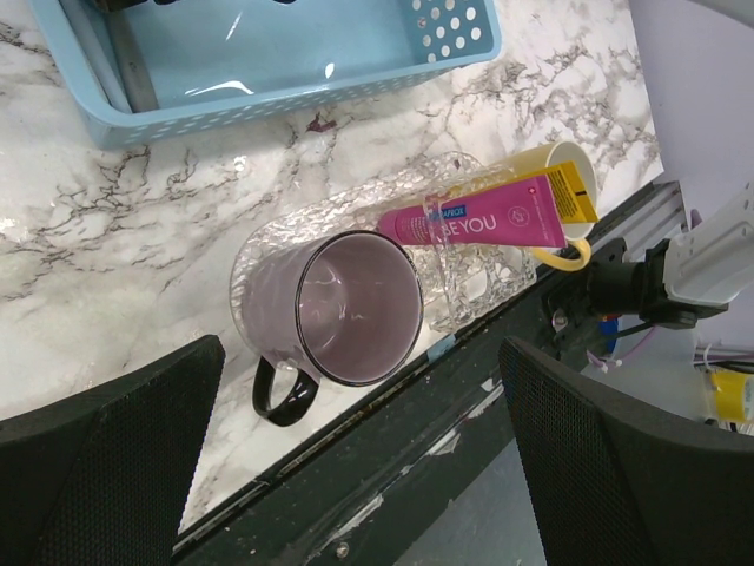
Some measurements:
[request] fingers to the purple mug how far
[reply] The straight-line distance between the gripper tips and the purple mug is 19.3 cm.
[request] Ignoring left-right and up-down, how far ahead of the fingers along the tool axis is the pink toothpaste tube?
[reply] Looking down the gripper's axis, the fingertips are behind the pink toothpaste tube by 13.2 cm.
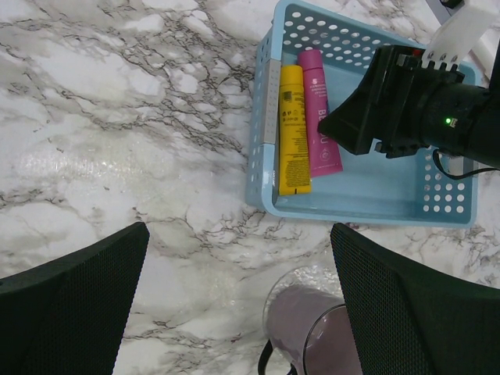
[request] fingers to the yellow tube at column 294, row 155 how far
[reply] The straight-line distance between the gripper tips and the yellow tube at column 294, row 155 is 22.5 cm.
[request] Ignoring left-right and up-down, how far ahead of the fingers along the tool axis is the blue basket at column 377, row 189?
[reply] Looking down the gripper's axis, the fingertips are behind the blue basket by 19.6 cm.
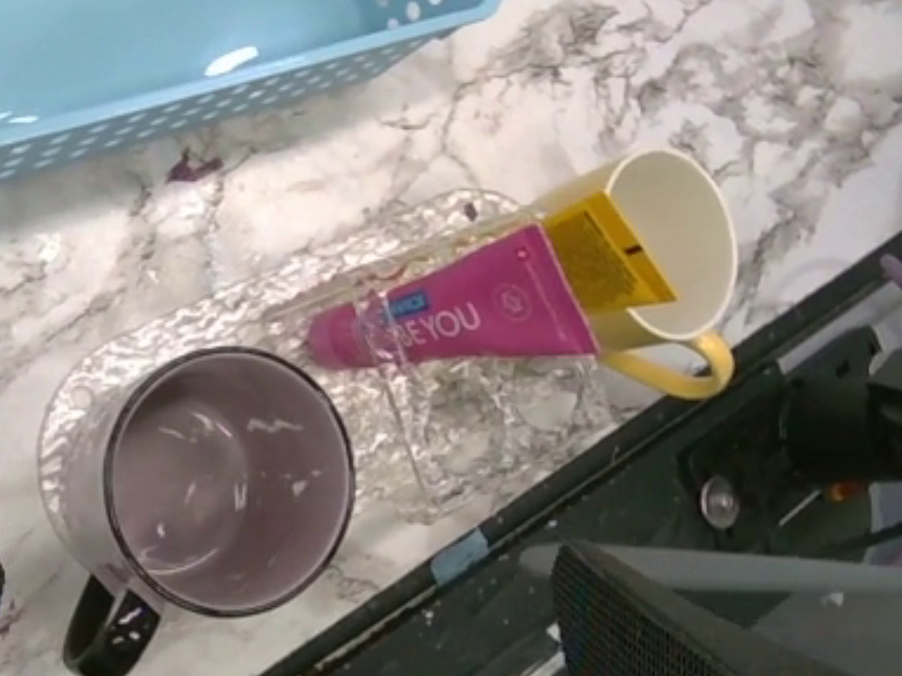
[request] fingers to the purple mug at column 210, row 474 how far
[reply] The straight-line distance between the gripper tips and the purple mug at column 210, row 474 is 23.8 cm.
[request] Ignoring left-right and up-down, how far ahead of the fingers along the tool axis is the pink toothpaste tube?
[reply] Looking down the gripper's axis, the fingertips are behind the pink toothpaste tube by 15.2 cm.
